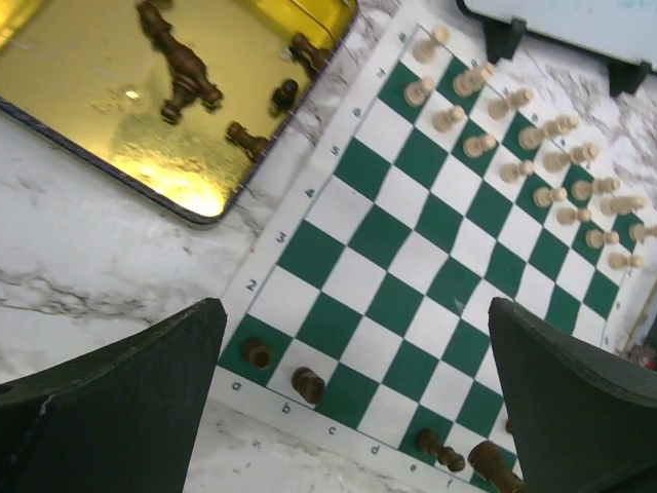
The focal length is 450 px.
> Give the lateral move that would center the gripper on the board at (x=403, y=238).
Right by 29 millimeters
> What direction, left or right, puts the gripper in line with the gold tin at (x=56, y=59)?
Left
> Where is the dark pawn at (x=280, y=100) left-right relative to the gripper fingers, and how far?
Left by 55 millimeters
